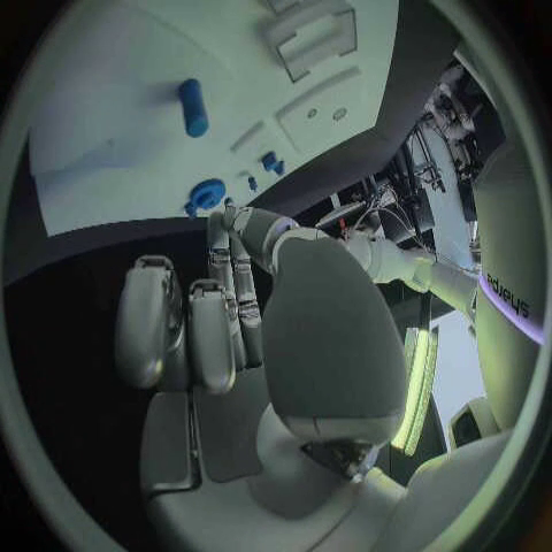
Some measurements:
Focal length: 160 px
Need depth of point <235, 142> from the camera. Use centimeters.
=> 16.7 cm.
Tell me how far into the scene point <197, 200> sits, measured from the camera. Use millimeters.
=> 231 mm.
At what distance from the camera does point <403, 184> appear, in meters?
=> 0.465 m.
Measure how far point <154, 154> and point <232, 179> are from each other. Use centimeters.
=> 14.6 cm.
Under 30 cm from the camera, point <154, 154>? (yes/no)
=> Yes.
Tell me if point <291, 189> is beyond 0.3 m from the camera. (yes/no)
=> Yes.
